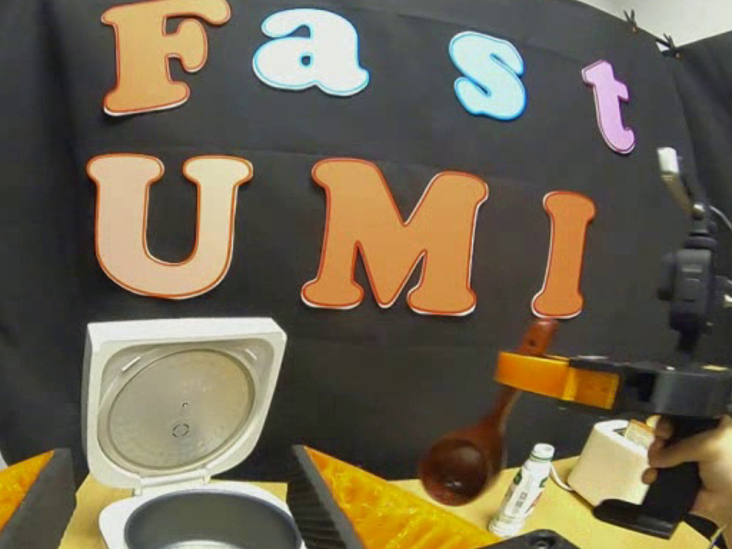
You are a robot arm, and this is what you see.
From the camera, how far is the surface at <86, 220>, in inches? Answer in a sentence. I'd say 29.9 in.
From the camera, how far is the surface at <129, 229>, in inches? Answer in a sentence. I'd say 30.2 in.
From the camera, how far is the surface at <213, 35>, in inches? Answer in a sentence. I'd say 31.2 in.
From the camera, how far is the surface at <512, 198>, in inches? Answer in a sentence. I'd say 36.9 in.
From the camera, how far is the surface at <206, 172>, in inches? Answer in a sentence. I'd say 31.4 in.
